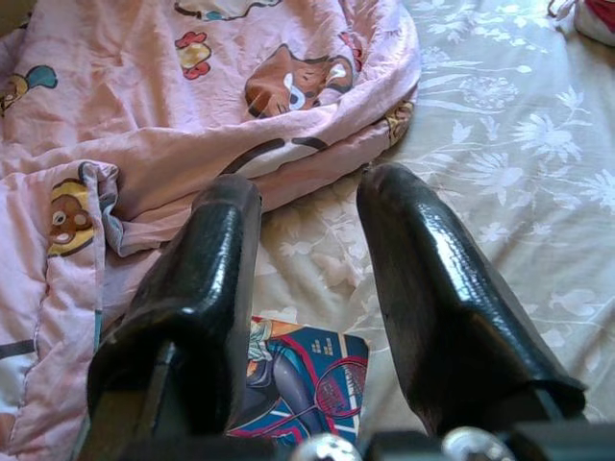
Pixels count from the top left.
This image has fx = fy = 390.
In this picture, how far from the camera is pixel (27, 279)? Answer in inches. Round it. 12 in from the camera.
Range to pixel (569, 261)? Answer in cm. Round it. The camera is 40 cm from pixel (569, 261).
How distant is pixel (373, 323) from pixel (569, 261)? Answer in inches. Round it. My estimate is 9 in.
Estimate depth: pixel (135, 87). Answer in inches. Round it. Looks like 21 in.
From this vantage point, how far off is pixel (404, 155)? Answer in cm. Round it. Close to 49 cm.
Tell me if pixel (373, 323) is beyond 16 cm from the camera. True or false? true
